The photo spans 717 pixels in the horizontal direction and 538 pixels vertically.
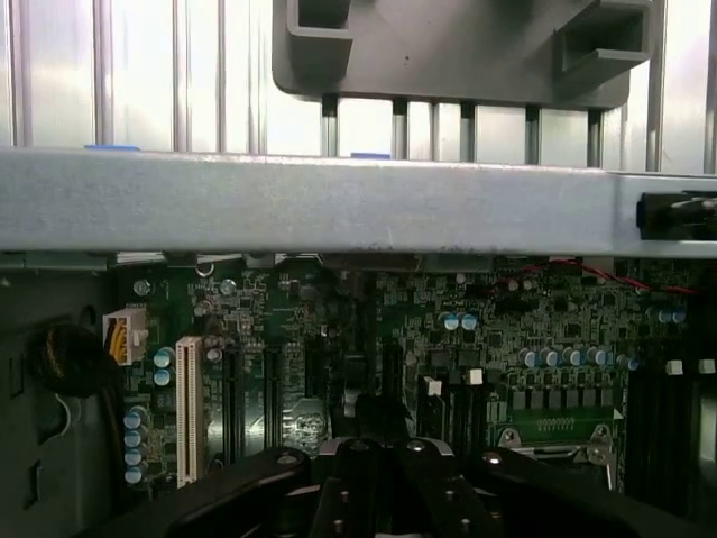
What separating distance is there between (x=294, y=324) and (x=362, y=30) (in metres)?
0.162

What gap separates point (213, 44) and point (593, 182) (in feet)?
0.713

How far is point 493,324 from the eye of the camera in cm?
23.9

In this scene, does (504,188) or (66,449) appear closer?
(504,188)

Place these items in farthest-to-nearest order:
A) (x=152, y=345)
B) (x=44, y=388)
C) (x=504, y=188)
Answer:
(x=152, y=345) > (x=44, y=388) > (x=504, y=188)

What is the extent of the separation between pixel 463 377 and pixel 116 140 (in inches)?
8.53

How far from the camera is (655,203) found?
85 millimetres

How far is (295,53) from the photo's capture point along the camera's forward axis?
8.40 inches

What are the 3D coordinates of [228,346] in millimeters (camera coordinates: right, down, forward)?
(-65, 39, 221)

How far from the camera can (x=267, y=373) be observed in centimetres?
22.5

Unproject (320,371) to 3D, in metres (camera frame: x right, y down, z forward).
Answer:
(-0.020, 0.053, 0.228)

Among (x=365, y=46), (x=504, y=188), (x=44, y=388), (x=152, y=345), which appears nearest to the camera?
(x=504, y=188)

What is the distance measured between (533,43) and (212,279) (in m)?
0.221

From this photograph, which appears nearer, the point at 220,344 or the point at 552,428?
the point at 220,344

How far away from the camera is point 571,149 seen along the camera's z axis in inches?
10.36

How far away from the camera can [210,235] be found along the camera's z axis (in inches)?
2.95

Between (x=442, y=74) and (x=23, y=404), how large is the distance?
24.5cm

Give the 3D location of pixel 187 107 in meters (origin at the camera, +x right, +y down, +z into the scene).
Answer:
(-0.090, -0.085, 0.231)

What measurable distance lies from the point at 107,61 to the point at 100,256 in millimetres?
165

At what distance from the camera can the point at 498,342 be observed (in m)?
0.239

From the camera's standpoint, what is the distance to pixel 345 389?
225mm

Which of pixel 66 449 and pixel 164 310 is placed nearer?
pixel 66 449

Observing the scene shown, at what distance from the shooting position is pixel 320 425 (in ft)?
0.752
